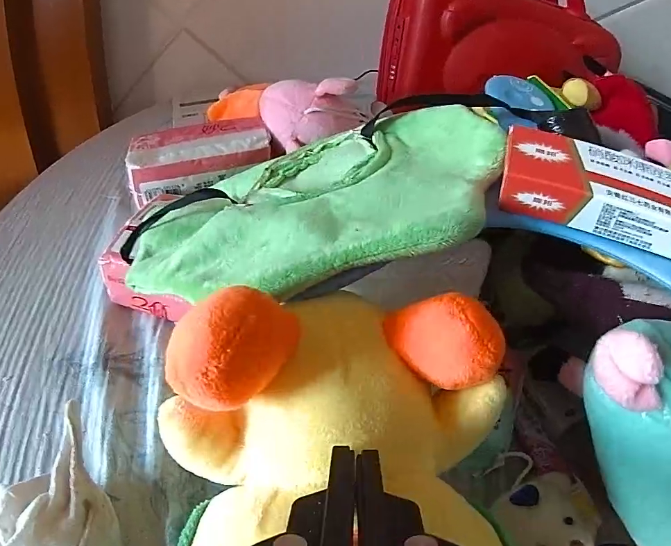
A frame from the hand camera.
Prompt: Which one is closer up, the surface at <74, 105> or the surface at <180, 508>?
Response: surface at <180, 508>

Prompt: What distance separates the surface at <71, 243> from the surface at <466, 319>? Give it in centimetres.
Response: 35.9

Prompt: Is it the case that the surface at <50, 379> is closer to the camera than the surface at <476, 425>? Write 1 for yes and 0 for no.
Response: 0

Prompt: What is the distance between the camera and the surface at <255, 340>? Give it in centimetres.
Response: 11.9

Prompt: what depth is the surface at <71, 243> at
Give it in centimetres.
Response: 34.2

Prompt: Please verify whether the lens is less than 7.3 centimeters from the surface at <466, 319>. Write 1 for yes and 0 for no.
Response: 0

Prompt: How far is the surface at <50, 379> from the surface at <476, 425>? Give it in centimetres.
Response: 26.1

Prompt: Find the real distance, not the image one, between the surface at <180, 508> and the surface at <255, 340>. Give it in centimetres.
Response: 12.6

